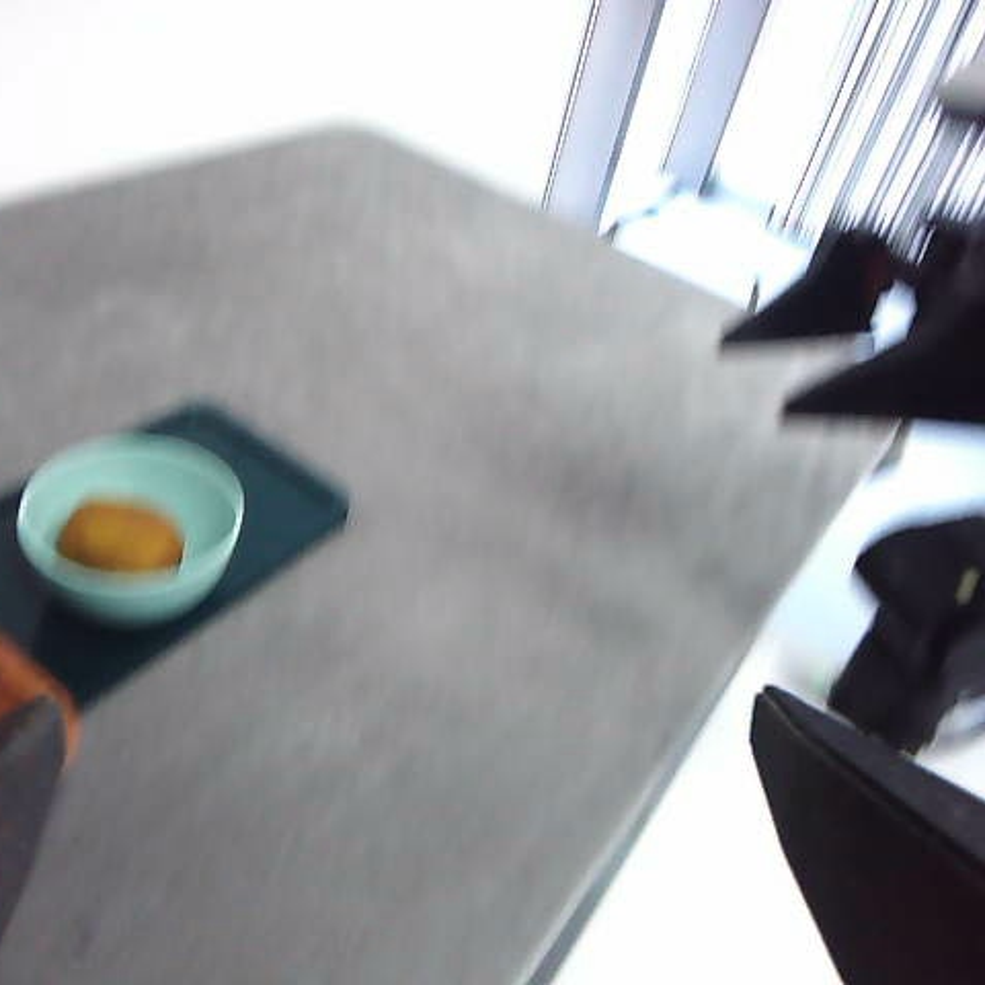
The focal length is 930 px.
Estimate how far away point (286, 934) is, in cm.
41.8
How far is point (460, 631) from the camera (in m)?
0.579
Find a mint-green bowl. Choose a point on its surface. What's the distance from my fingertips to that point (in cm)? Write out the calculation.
Where the fingertips would meet: at (418, 717), depth ≈ 12.3 cm
Mint-green bowl: at (175, 477), depth ≈ 58.4 cm
Ahead = object depth - fingertip depth = 58.4 - 12.3 = 46.1 cm
Right of the fingertips ≈ -14.9 cm
Down from the fingertips ≈ -4.0 cm
Straight-line distance = sqrt(ahead^2 + right^2 + down^2) = sqrt(46.1^2 + (-14.9)^2 + (-4.0)^2) = 48.6 cm
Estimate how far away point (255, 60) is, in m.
1.073
